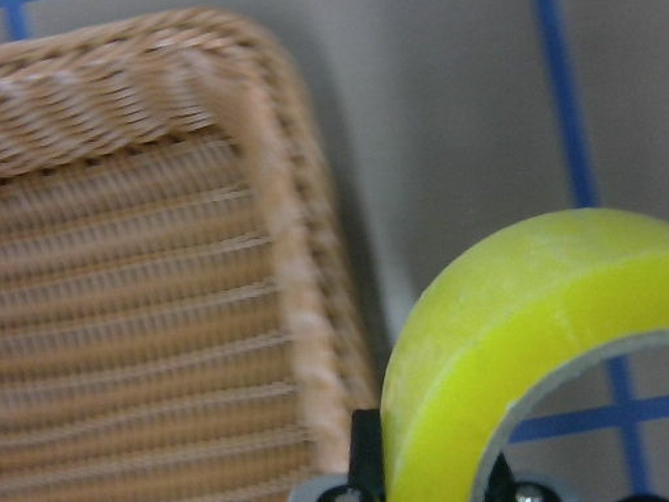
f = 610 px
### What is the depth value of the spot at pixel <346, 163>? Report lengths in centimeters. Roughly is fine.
about 28 cm

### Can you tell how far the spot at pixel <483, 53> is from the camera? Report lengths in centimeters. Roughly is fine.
about 26 cm

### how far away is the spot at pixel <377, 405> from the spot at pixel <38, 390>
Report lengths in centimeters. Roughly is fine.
about 17 cm

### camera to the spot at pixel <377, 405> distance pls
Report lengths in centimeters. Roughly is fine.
about 24 cm

